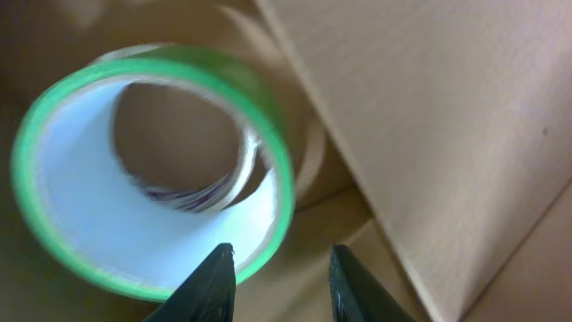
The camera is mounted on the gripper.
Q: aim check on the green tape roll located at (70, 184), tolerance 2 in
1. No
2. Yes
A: 1
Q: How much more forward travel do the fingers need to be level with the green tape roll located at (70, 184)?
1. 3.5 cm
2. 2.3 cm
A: 1
